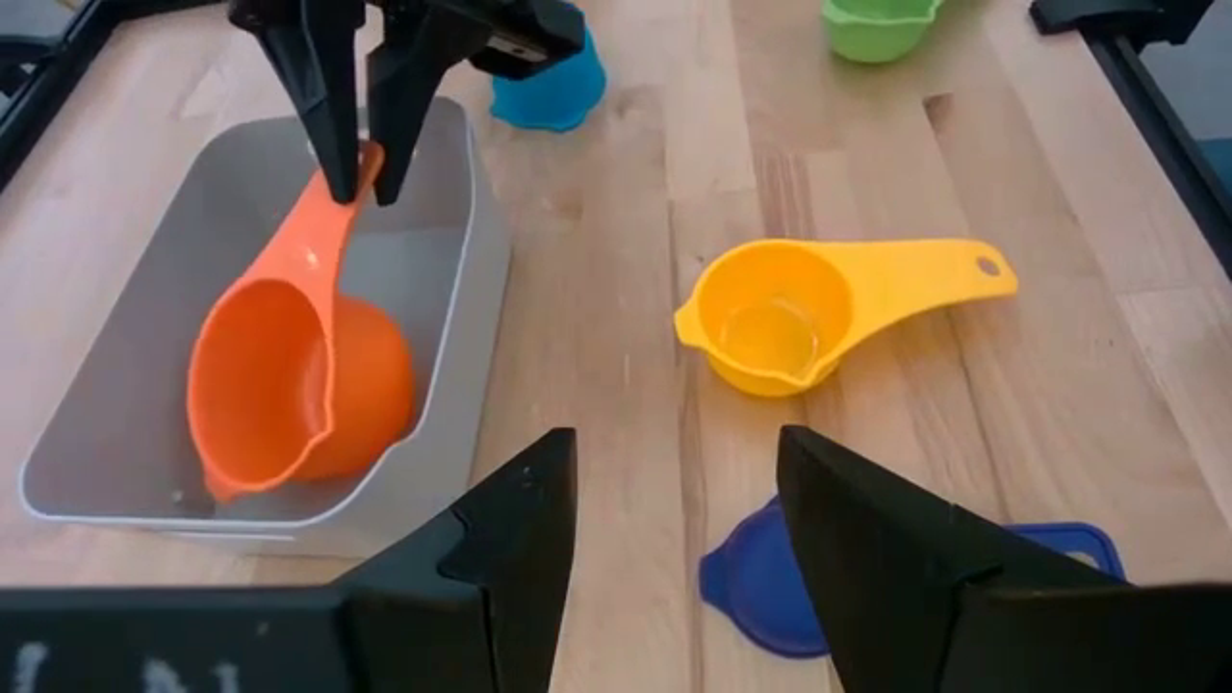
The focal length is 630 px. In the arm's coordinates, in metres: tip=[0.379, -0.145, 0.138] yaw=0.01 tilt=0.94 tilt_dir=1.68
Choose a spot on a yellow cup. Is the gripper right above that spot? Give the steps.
Yellow cup: pixel (790, 301)
Spot straight below the gripper: (703, 615)
Gap right in the picture ≈ 0.047 m
Gap up in the picture ≈ 0.126 m
Picture right, in the arm's axes = (cos(yaw), sin(yaw)) = (cos(0.01), sin(0.01)) = (1.000, 0.010)
Picture up, in the arm's axes = (-sin(yaw), cos(yaw)) = (-0.010, 1.000)
Move = gap right × picture right + gap up × picture up = 0.047 × (1.000, 0.010) + 0.126 × (-0.010, 1.000) = (0.046, 0.126) m
New position = tip + move = (0.379, -0.145) + (0.046, 0.126) = (0.425, -0.019) m
Distance to move = √(0.046² + 0.126²) = 0.134 m
Lined up (within 0.02 m)? 0.134 ≥ 0.02, so no
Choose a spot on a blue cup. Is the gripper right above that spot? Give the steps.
Blue cup: pixel (545, 102)
Spot straight below the gripper: (703, 615)
Gap right in the picture ≈ -0.071 m
Gap up in the picture ≈ 0.278 m
Picture right, in the arm's axes = (cos(yaw), sin(yaw)) = (cos(0.01), sin(0.01)) = (1.000, 0.010)
Picture up, in the arm's axes = (-sin(yaw), cos(yaw)) = (-0.010, 1.000)
Move = gap right × picture right + gap up × picture up = -0.071 × (1.000, 0.010) + 0.278 × (-0.010, 1.000) = (-0.074, 0.277) m
New position = tip + move = (0.379, -0.145) + (-0.074, 0.277) = (0.305, 0.132) m
Distance to move = √((-0.074)² + 0.277²) = 0.287 m
Lined up (within 0.02 m)? 0.287 ≥ 0.02, so no
